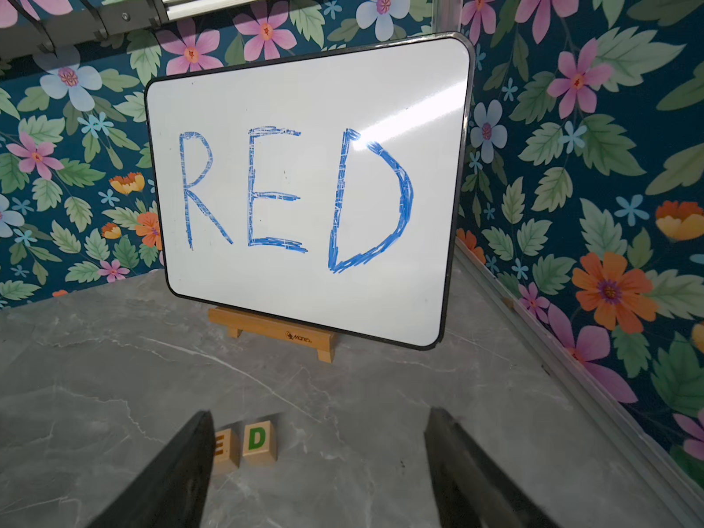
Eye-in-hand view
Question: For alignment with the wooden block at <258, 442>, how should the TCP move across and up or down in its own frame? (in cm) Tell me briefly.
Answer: Go 5.9 centimeters left and 22.0 centimeters down.

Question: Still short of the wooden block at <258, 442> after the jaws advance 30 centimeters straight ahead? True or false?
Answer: False

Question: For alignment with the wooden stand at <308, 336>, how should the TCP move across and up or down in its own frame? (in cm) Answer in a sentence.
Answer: It's 0.6 centimeters left and 16.4 centimeters down in the gripper's frame.

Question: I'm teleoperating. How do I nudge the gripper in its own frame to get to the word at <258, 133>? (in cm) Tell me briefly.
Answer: Should be 6.7 centimeters left, 5.4 centimeters up and 31.7 centimeters forward.

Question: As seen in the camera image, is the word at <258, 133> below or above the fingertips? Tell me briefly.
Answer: In the camera image, the word at <258, 133> is above the fingertips.

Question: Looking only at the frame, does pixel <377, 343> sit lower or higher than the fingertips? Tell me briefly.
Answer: Pixel <377, 343> is higher in the frame.

